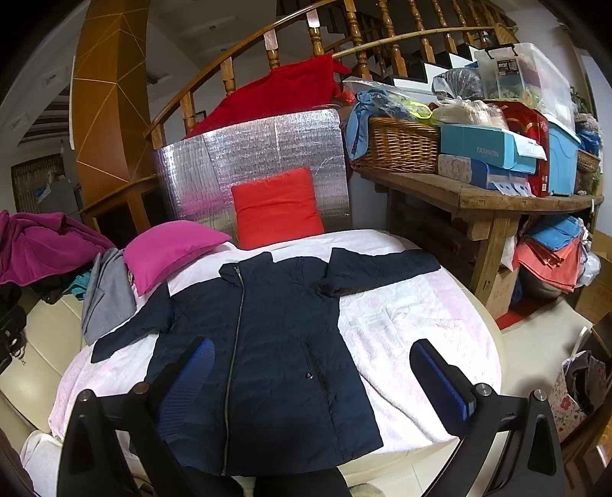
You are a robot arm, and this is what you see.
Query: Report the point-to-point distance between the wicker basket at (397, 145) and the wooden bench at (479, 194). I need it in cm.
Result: about 39.7 centimetres
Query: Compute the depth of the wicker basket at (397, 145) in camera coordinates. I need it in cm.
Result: about 73.2 centimetres
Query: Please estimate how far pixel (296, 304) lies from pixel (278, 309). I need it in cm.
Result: about 4.5 centimetres
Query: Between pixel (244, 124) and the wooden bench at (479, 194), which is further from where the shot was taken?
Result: pixel (244, 124)
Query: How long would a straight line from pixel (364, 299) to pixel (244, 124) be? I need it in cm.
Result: about 100.5 centimetres
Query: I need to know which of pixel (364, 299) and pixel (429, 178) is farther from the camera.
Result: pixel (429, 178)
